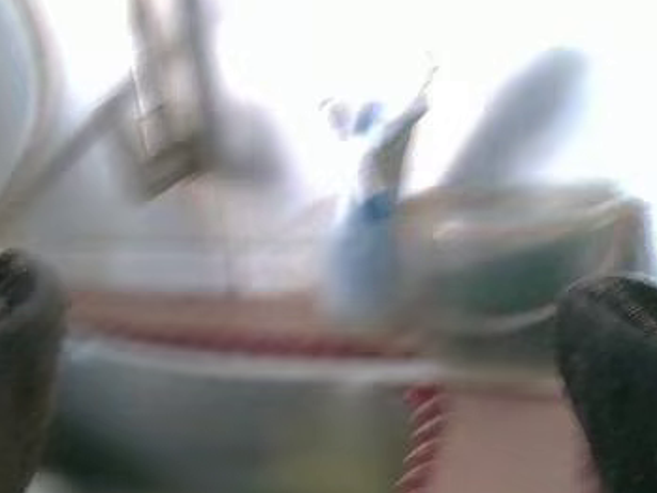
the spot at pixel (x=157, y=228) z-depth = 0.576 m
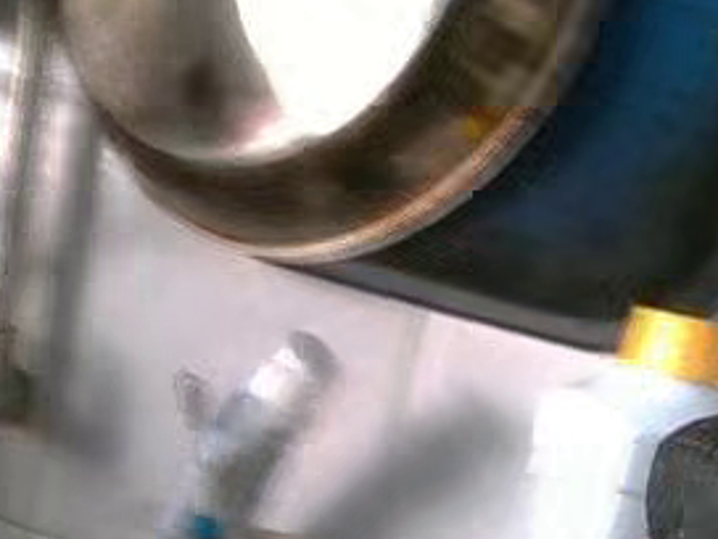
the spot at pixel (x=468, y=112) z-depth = 0.439 m
